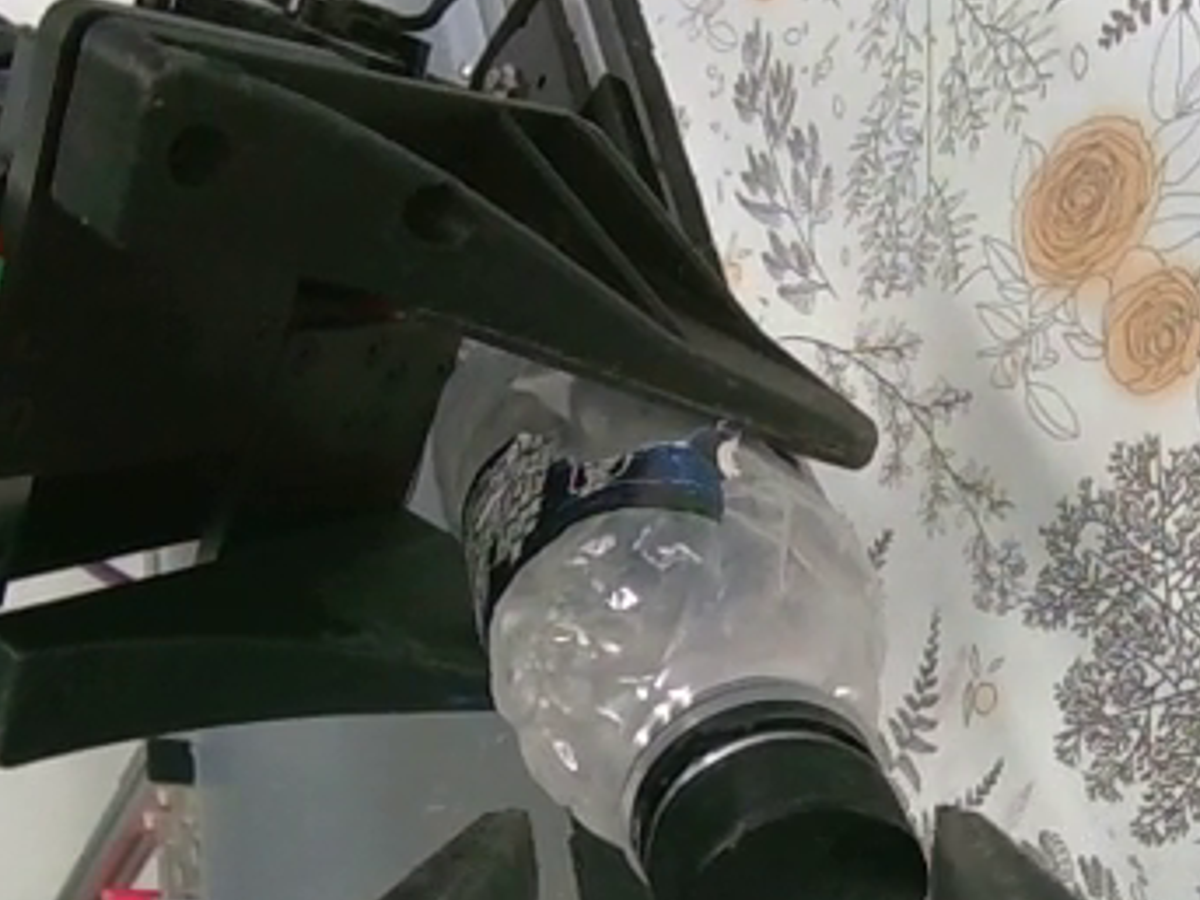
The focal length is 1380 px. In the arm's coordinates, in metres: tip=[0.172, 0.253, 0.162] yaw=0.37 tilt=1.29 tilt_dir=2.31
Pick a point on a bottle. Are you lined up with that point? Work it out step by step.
Bottle: pixel (669, 583)
Going straight down, the gripper lands at: (733, 836)
Offset right in the image ≈ -0.013 m
Offset up in the image ≈ 0.032 m
Image right, in the arm's axes = (cos(yaw), sin(yaw)) = (cos(0.37), sin(0.37)) = (0.932, 0.362)
Image up, in the arm's axes = (-sin(yaw), cos(yaw)) = (-0.362, 0.932)
Move = offset right * image right + offset up * image up = -0.013 * (0.932, 0.362) + 0.032 * (-0.362, 0.932) = (-0.024, 0.025) m
Goal = tip + move = (0.172, 0.253) + (-0.024, 0.025) = (0.148, 0.278) m
Distance to move = sqrt((-0.024)^2 + 0.025^2) = 0.035 m
Lined up (within 0.02 m)? 0.035 >= 0.02, so no
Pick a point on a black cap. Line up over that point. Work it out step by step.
Black cap: pixel (781, 852)
Going straight down, the gripper lands at: (733, 836)
Offset right in the image ≈ 0.007 m
Offset up in the image ≈ -0.003 m
Image right, in the arm's axes = (cos(yaw), sin(yaw)) = (cos(0.37), sin(0.37)) = (0.932, 0.362)
Image up, in the arm's axes = (-sin(yaw), cos(yaw)) = (-0.362, 0.932)
Move = offset right * image right + offset up * image up = 0.007 * (0.932, 0.362) + (-0.003) * (-0.362, 0.932) = (0.008, 0.000) m
Goal = tip + move = (0.172, 0.253) + (0.008, 0.000) = (0.180, 0.253) m
Distance to move = sqrt(0.008^2 + 0.000^2) = 0.008 m
Already lined up (within 0.02 m)? 0.008 < 0.02, so yes
